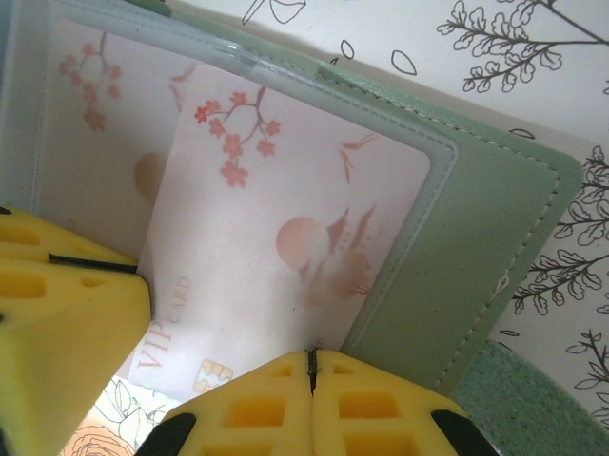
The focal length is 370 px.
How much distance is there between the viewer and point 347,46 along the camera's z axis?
8.5cm

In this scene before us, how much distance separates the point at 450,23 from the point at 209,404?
3.53 inches

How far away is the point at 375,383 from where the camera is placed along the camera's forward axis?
7.2 centimetres

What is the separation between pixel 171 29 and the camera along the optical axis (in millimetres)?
89

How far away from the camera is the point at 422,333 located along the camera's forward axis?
0.279 ft

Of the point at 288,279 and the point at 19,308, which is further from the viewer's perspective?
the point at 288,279

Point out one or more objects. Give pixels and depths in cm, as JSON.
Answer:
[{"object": "pale pink credit card", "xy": [258, 247], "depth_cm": 8.9}, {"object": "grey-green card holder", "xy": [476, 247], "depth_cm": 7.9}]

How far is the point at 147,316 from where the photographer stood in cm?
9.4

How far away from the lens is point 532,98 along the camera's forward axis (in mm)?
76

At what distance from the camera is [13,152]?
10.7 centimetres

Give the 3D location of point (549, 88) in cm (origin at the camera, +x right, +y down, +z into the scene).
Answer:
(4.9, -2.8, 7.5)

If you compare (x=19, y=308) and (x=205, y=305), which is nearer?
(x=19, y=308)

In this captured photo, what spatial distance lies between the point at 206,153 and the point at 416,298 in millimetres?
59

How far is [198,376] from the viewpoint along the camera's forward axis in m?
0.10

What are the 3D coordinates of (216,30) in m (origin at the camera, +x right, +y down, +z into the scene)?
(-0.022, -0.047, 0.089)

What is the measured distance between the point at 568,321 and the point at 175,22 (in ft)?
0.38

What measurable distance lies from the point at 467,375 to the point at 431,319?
16mm
